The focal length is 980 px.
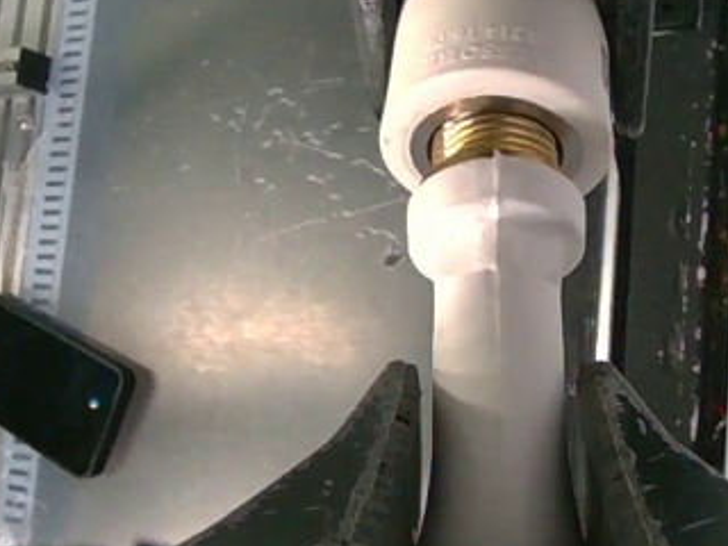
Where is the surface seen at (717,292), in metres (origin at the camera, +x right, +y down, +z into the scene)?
(0.185, 0.010, 0.491)

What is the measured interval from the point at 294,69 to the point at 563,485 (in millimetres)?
560

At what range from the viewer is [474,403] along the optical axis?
123mm

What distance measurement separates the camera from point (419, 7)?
153mm

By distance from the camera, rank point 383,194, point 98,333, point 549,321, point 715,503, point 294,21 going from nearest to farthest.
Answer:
1. point 715,503
2. point 549,321
3. point 383,194
4. point 294,21
5. point 98,333

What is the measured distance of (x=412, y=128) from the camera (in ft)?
0.49

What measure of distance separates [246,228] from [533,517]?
55.1 cm

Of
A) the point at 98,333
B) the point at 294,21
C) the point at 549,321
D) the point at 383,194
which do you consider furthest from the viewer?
the point at 98,333

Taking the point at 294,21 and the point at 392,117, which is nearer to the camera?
the point at 392,117

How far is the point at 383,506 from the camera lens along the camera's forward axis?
0.313ft

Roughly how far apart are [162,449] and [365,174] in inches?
8.95

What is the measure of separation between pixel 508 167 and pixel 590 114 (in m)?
0.02

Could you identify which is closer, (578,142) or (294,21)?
(578,142)

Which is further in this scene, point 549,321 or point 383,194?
point 383,194

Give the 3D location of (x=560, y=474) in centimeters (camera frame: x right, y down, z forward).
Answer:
(2.5, 2.5, 12.0)

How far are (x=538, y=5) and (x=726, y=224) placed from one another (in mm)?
385

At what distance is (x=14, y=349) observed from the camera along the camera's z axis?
0.73 m

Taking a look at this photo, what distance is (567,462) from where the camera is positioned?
0.12 m

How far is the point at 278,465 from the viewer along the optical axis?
0.62m

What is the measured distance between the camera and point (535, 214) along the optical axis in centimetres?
13.6

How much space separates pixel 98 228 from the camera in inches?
28.68

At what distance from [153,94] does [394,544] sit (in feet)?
2.14

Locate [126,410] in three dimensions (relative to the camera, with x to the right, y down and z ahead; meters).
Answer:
(-0.155, 0.092, 0.685)
